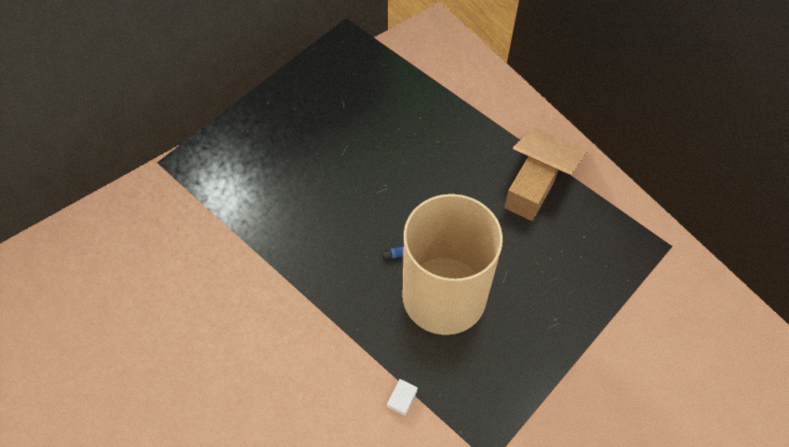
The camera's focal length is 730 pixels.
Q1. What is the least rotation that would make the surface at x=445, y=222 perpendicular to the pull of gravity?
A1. ~90°

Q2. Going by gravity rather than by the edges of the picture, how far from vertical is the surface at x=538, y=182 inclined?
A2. ~90°

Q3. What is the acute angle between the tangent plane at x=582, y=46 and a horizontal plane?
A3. ~90°

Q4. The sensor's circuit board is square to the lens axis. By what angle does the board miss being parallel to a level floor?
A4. ~30°

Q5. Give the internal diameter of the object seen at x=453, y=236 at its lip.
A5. ~10 centimeters

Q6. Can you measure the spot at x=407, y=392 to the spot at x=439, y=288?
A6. ~15 centimeters

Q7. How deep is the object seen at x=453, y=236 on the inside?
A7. ~16 centimeters

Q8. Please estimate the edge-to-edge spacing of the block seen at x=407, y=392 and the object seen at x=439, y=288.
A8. ~7 centimeters

